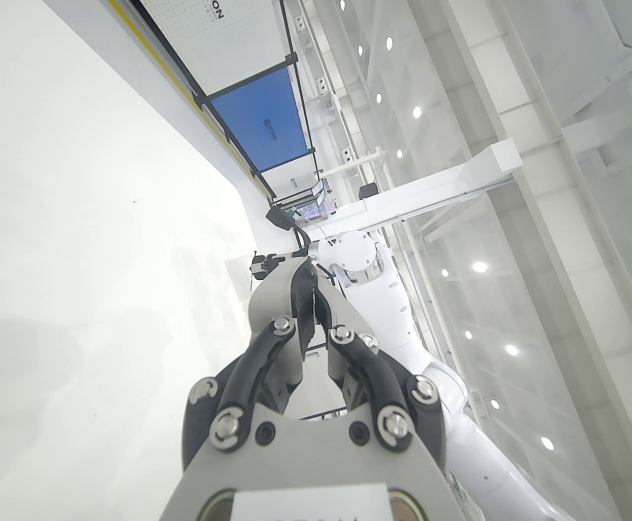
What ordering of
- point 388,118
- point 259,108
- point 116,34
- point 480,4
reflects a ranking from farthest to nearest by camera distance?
point 388,118 → point 480,4 → point 259,108 → point 116,34

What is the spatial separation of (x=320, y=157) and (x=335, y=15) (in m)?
2.853

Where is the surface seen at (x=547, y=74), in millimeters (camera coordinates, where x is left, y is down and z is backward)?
(-2312, -1845, -2120)

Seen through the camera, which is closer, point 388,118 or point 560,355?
point 560,355

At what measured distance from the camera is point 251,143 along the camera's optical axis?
2.572m

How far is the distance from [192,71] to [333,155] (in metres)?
3.155

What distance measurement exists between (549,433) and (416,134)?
473.1cm

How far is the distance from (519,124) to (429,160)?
130.1 cm

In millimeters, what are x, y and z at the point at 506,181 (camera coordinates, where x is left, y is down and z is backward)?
(-2304, -975, -2560)

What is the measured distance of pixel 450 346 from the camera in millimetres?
4419

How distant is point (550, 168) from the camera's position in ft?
7.374

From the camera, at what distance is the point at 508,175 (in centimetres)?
250.2

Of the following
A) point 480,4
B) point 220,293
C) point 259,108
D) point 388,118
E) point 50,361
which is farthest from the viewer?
point 388,118

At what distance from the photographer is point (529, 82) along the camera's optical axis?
7.588ft

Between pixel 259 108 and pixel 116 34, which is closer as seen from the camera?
pixel 116 34

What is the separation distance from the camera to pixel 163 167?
351mm

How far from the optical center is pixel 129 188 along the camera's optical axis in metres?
0.272

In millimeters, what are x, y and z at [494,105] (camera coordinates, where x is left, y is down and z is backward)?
(-2034, -1745, -2404)

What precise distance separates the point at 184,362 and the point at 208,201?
13.15 inches

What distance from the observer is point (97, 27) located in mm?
1145

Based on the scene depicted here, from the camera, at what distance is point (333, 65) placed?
455.0 centimetres

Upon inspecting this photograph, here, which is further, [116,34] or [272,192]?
[272,192]

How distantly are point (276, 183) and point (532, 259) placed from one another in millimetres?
3538
